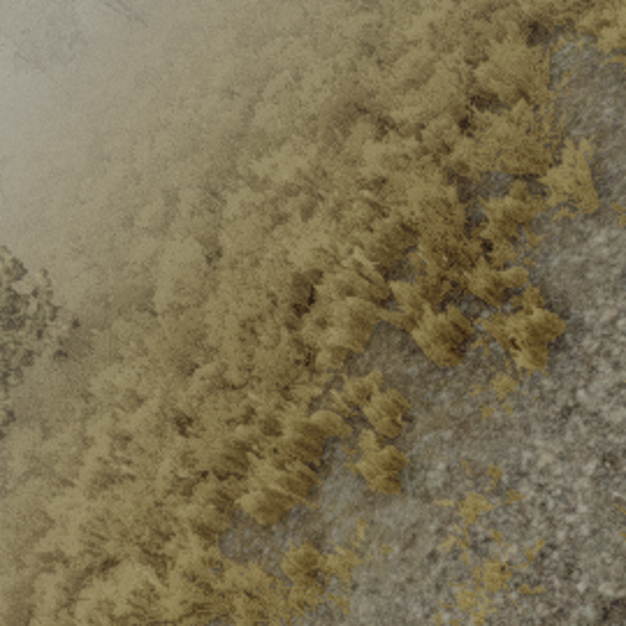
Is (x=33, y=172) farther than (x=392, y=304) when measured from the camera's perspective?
Yes

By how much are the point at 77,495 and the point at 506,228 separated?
4836 mm

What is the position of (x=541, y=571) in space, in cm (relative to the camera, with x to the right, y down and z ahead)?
(117, 136, 416)

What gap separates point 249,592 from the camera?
5037mm

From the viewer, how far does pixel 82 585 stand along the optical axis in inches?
290

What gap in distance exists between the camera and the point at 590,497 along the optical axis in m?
4.23

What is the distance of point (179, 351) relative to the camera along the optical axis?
27.3 feet

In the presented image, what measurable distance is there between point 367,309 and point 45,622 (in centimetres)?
409

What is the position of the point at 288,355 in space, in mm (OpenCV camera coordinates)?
(-268, 384, 6789)

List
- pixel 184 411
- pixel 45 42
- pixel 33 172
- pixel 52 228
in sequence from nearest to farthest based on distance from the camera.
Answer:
pixel 184 411, pixel 52 228, pixel 33 172, pixel 45 42

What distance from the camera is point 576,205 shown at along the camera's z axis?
17.4ft

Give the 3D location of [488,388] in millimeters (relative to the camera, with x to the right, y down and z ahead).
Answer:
(1105, 490, 5102)

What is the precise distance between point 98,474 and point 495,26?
6.14 m

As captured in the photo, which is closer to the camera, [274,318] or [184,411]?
[274,318]

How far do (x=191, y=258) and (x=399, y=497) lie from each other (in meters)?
4.81

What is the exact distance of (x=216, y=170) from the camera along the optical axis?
1077 centimetres

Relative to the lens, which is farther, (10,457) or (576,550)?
(10,457)

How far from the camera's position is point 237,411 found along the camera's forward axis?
660cm

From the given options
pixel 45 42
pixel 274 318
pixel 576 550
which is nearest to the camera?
pixel 576 550

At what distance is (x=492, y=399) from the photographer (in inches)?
198

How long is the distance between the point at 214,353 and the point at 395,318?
8.69 feet

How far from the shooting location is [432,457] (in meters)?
5.09

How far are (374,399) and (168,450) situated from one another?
2.50 m
